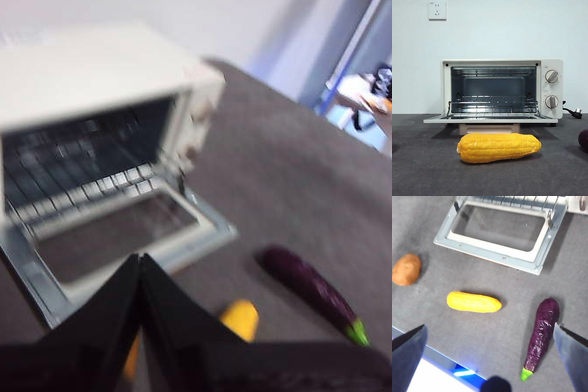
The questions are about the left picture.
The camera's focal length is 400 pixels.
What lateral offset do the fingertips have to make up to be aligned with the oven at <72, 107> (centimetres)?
To be in line with the oven at <72, 107>, the fingertips should slide 7 centimetres left.
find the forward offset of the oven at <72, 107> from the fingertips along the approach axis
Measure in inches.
Looking down the gripper's axis, the fingertips are behind the oven at <72, 107> by 13 inches.
